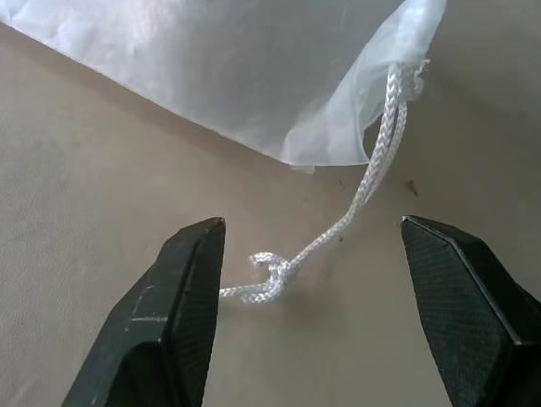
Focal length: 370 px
Prompt: what's the real distance the spot at (440, 227) to the spot at (16, 4)
Answer in inches.
Response: About 6.5 inches

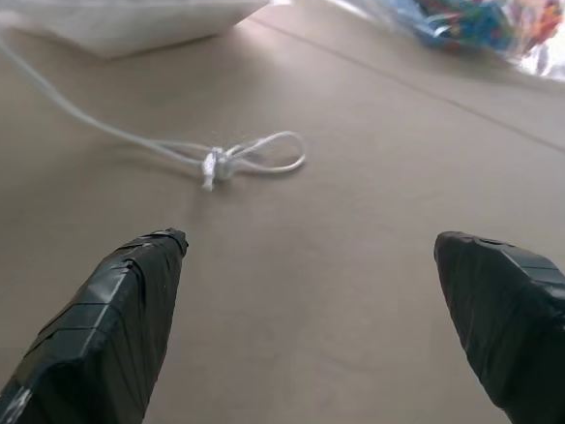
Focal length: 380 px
Prompt: what's the real distance the spot at (442, 39) to the spot at (79, 321)
Answer in inches.
Response: About 16.4 inches

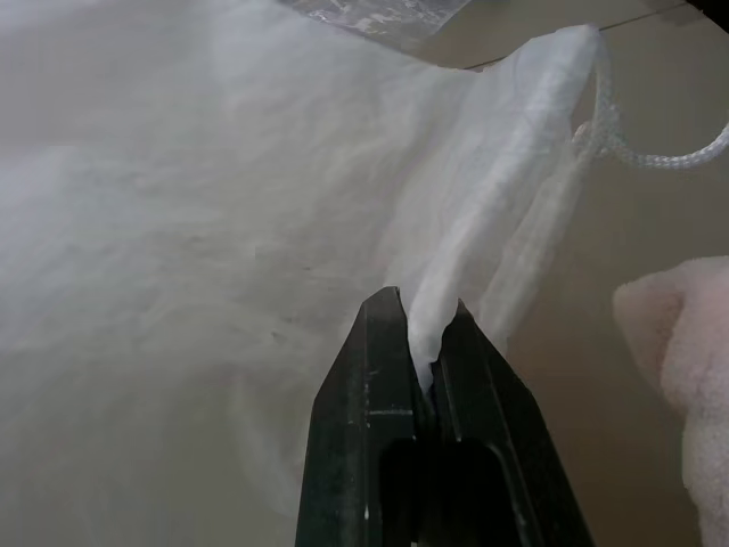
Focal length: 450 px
Prompt: what's the real distance the spot at (370, 237) to the spot at (567, 87)
Answer in inches.
Response: About 2.3 inches

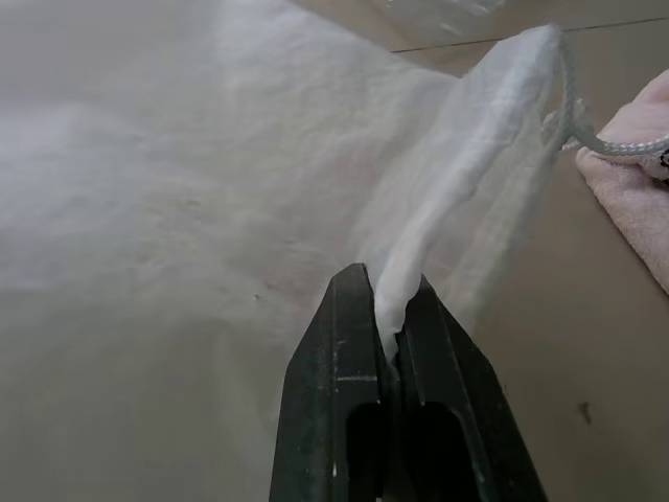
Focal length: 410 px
Prompt: what's the real distance the spot at (594, 213) to the spot at (378, 279)
Answer in inches.
Response: About 8.7 inches

